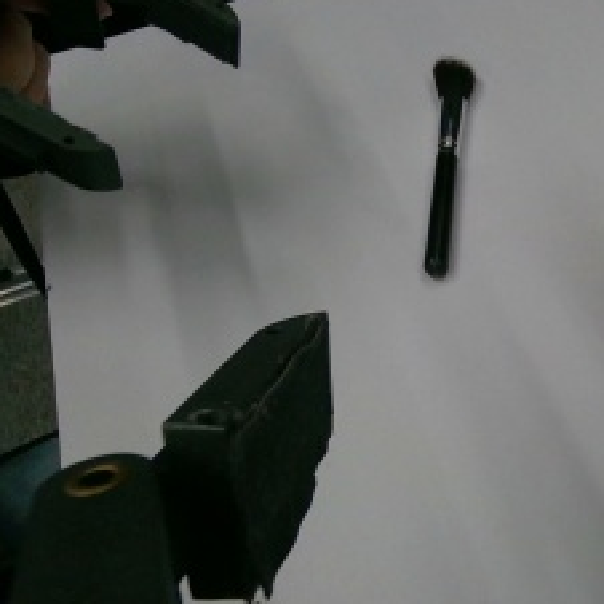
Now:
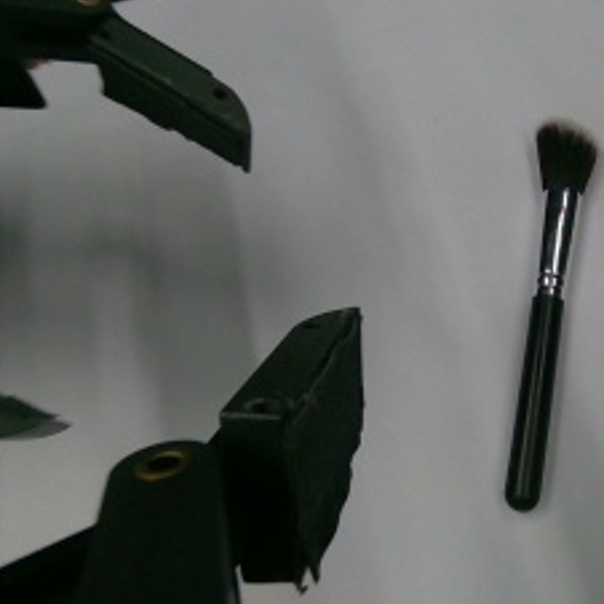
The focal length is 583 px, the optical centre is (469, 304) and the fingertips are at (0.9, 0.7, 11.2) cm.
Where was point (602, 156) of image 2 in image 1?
[479, 79]
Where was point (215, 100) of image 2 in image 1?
[217, 9]
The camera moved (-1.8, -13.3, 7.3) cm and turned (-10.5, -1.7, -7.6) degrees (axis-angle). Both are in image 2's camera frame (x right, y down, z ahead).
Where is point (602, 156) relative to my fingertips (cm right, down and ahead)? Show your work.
Same point in image 1: (479, 79)
Lens distortion: small
With the camera's turn undone = (479, 79) rotated by (10.5, 1.7, 7.6) degrees = (538, -50)
Parallax in y = -50 - 156 = -206 px
Pixels from centre = -50 - 304 = -354 px
Depth = (focal length · move down - pixels from centre · move ahead) / parallax = (583 · (-13.3) - (-354) · 7.3) / (-206) = (-7753.9 - (-2584.2)) / (-206) = -5169.7 / (-206) = 25.1 cm
Right of the camera = (x - centre x) · depth / focal length = (602 - 469) · 25.1 / 583 = 5.7 cm
Down from the camera = (y - centre y) · depth / focal length = (156 - 304) · 25.1 / 583 = -6.4 cm
Offset = (right, down, depth) - fingertips = (5.7, -6.4, 25.1) - (0.9, 0.7, 11.2) = (4.8, -7.1, 13.9) cm
Between the fingers? no
